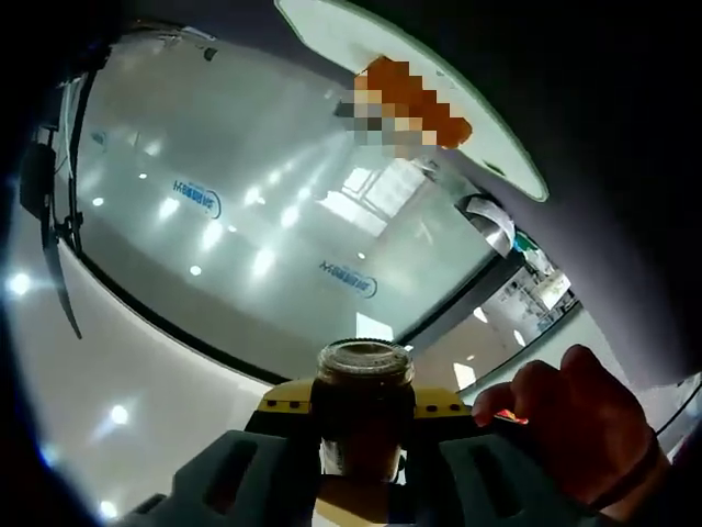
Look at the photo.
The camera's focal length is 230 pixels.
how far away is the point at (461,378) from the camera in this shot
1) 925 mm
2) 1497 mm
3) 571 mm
2
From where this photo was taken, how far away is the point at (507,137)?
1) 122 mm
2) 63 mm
1
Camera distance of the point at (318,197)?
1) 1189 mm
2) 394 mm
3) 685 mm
3
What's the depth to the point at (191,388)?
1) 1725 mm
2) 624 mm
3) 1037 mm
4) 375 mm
3
